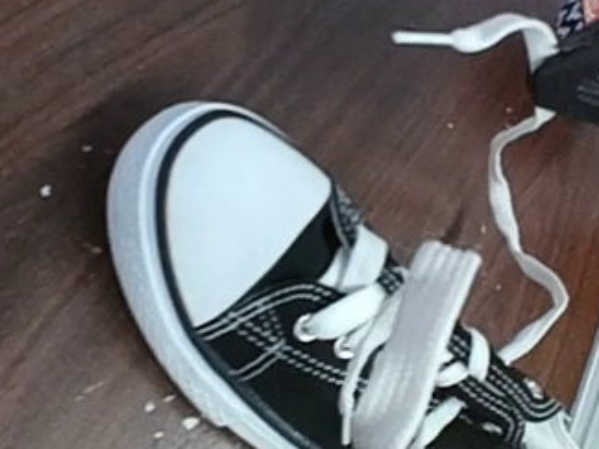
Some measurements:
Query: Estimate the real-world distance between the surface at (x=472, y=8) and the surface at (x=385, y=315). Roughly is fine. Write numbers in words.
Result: twenty-five centimetres
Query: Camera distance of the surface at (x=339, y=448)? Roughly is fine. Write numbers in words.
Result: twenty-one centimetres
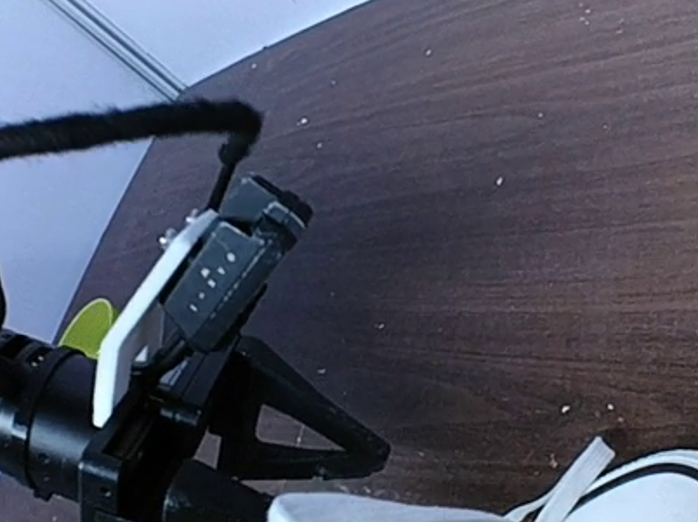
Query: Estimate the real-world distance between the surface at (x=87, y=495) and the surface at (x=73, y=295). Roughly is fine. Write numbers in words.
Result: sixty-four centimetres
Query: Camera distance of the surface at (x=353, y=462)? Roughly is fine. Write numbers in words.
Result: twenty-five centimetres
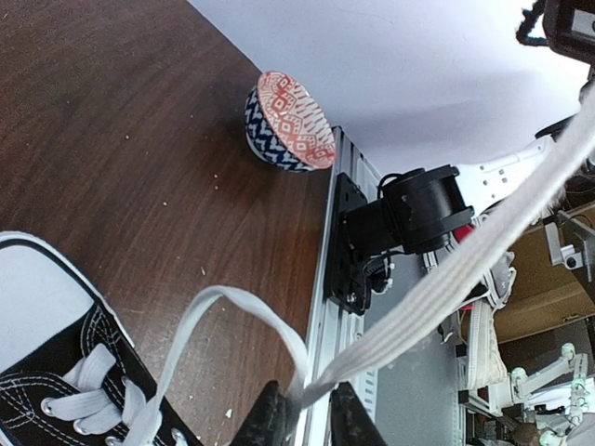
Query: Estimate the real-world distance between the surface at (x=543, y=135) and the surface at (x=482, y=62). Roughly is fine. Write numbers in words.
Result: fifteen centimetres
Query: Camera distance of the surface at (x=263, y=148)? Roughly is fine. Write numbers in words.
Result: twenty-eight centimetres
